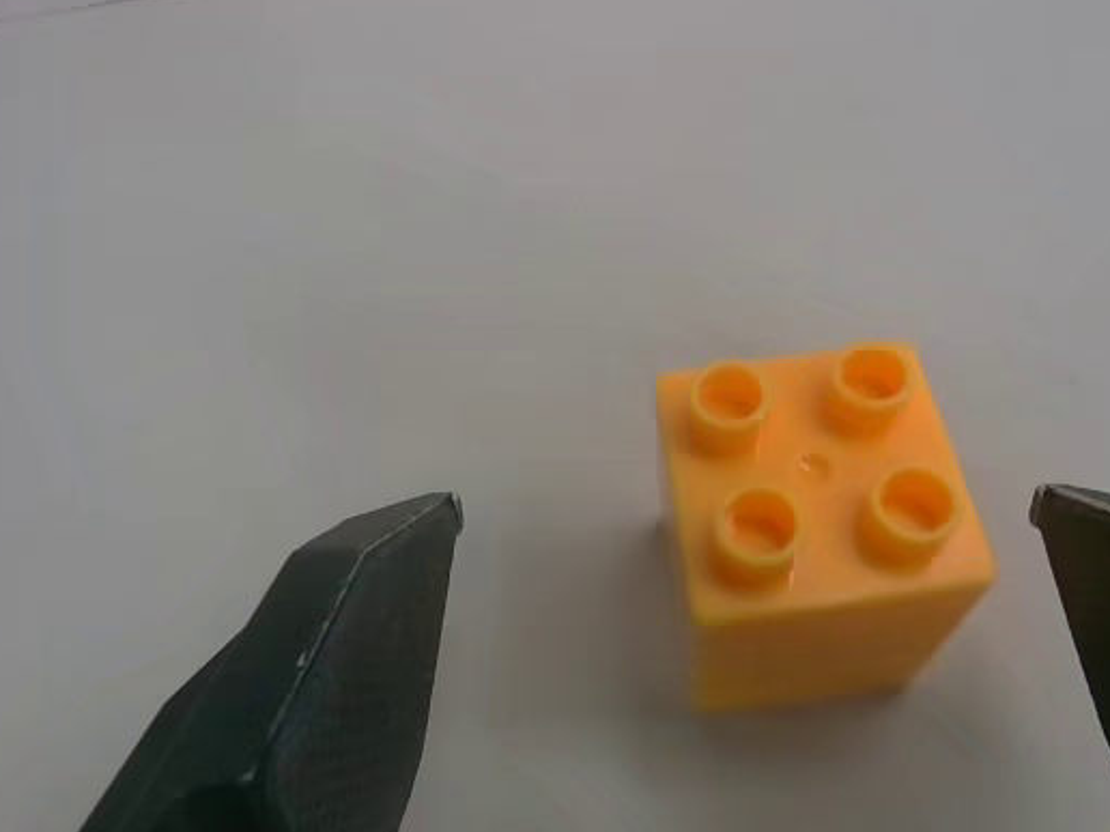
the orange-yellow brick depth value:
9 cm
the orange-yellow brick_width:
3 cm
